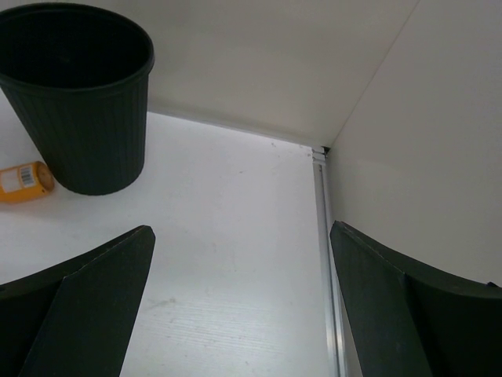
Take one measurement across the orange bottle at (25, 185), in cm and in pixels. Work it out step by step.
True size ~ 6.2 cm
Edge pixels: (21, 165), (29, 199)
Size in pixels = sqrt((29 - 21)**2 + (199 - 165)**2) = 35 px
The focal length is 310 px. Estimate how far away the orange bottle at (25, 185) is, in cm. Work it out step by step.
Depth = focal length * true size / size in pixels = 310 * 6.2 / 35 = 54.9 cm
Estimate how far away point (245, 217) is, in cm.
66.5
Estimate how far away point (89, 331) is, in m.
0.091
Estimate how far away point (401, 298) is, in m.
0.080
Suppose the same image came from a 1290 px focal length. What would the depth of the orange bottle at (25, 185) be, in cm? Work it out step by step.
Depth = focal length * true size / size in pixels = 1290 * 6.2 / 35 = 228.5 cm
